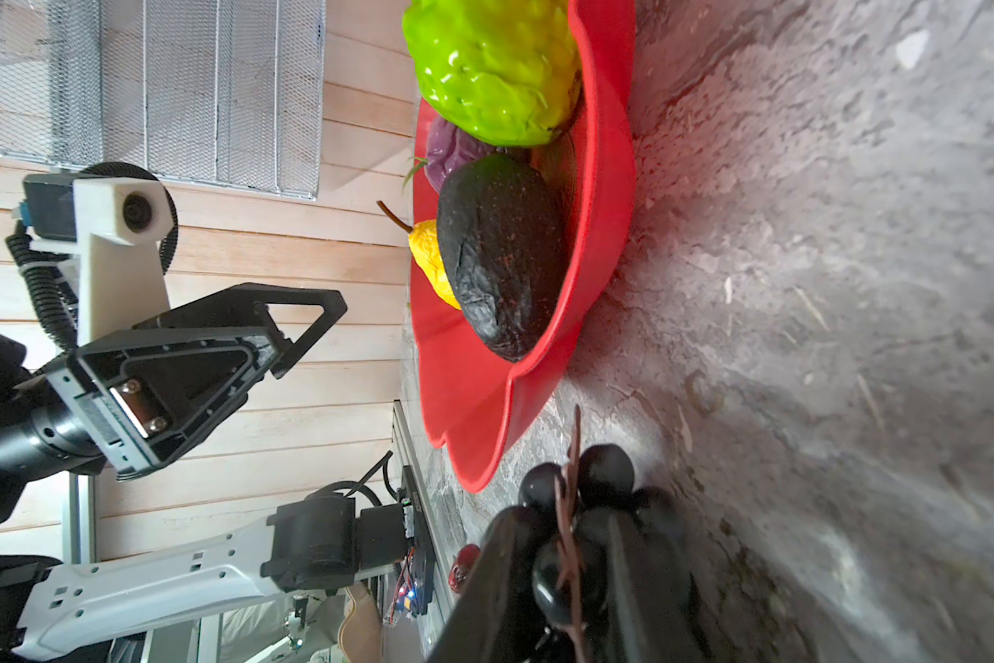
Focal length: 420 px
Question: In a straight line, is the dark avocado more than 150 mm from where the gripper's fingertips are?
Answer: No

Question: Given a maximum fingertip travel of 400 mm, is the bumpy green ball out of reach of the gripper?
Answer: No

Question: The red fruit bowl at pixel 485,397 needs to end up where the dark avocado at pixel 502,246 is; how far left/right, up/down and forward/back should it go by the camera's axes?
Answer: Right: 14 mm / up: 65 mm / back: 39 mm

